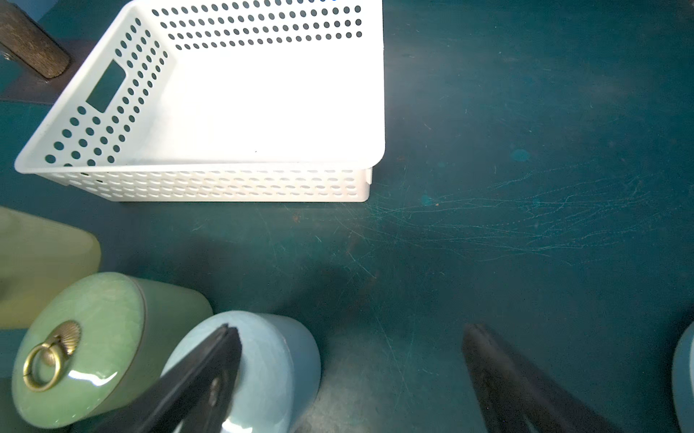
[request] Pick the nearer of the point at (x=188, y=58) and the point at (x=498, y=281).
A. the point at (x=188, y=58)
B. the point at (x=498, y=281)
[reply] B.
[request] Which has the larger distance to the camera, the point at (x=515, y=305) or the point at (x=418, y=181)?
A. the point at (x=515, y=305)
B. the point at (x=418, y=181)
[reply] B.
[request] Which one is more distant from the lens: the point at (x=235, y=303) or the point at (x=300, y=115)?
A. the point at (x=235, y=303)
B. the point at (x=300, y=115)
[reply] B.
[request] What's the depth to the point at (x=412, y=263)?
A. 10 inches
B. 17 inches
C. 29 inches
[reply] A.
